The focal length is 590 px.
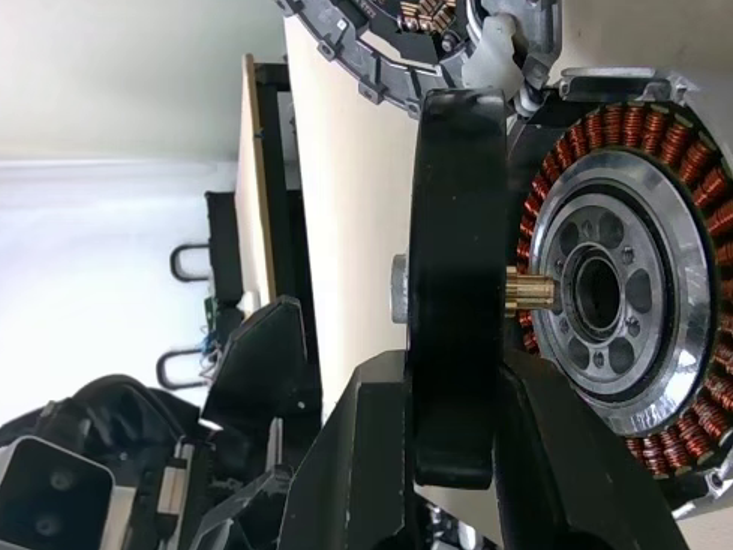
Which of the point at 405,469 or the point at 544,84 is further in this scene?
the point at 544,84

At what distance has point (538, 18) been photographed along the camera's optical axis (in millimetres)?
120

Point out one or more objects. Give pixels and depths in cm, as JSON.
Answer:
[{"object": "lid", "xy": [415, 5], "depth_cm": 14.9}, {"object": "motor housing", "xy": [685, 275], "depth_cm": 10.5}, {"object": "spoked rotor", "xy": [447, 267], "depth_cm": 8.4}]

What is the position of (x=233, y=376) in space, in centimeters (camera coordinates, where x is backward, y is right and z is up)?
(-20.8, -4.7, -3.6)

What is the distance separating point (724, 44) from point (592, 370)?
0.242ft

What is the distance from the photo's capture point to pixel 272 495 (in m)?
0.146

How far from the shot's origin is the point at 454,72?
151mm

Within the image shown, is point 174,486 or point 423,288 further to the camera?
point 174,486

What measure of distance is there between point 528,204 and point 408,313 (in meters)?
0.081

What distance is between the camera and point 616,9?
0.503 ft

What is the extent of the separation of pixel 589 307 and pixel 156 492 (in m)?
0.149

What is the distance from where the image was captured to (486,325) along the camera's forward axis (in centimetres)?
8.4

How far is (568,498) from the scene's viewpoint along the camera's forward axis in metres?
0.062

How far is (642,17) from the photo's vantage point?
14.5 cm

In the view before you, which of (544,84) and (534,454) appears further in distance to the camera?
(544,84)

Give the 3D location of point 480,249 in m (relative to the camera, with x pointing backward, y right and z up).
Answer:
(-0.084, 0.016, 0.003)

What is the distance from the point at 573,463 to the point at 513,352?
2.7cm

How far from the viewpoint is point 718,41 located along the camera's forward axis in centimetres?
12.4
